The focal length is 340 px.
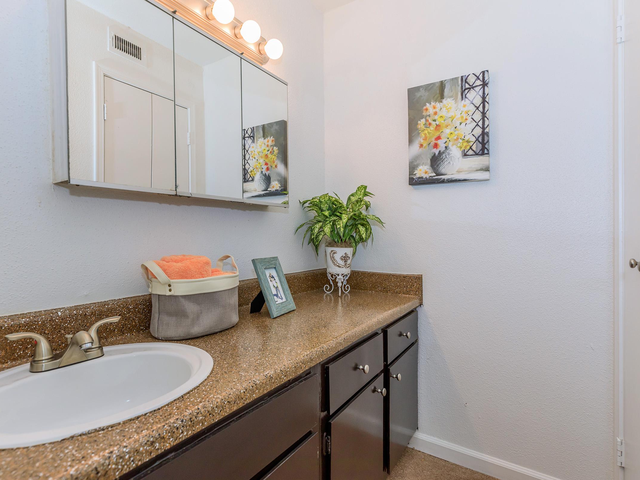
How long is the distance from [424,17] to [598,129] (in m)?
0.94

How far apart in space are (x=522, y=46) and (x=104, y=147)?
167 cm

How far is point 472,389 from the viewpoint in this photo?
1.57 metres

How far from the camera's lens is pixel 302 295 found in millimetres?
1693

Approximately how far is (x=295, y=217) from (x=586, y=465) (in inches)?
63.5

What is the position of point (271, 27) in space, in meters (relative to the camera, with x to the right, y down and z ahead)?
(-0.23, -1.02, 1.62)

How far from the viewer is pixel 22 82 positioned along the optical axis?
0.82 meters

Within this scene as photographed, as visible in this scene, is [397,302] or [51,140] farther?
[397,302]

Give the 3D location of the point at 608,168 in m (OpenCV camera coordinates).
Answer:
(1.11, -0.27, 1.31)

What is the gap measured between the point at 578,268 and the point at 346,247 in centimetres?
96

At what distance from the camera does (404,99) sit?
5.68ft

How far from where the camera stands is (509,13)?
1497 millimetres

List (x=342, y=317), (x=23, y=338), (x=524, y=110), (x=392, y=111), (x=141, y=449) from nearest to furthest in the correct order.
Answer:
(x=141, y=449), (x=23, y=338), (x=342, y=317), (x=524, y=110), (x=392, y=111)

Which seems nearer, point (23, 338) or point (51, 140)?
point (23, 338)

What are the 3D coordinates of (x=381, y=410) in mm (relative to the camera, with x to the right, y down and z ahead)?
(237, 655, 1304)

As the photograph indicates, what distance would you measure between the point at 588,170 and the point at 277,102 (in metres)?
1.32

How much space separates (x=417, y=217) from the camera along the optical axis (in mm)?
1704

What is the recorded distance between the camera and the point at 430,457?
5.40 ft

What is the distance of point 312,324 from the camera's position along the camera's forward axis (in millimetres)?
1137

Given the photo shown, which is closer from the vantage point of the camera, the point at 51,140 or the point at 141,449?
the point at 141,449

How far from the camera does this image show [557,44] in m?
1.40

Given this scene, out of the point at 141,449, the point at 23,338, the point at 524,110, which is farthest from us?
the point at 524,110

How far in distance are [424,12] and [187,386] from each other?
1.91 meters
